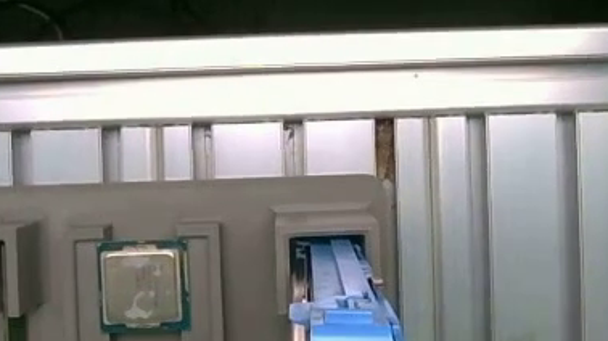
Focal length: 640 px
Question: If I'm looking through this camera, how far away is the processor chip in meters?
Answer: 0.258m

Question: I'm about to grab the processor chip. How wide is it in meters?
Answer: 0.035m

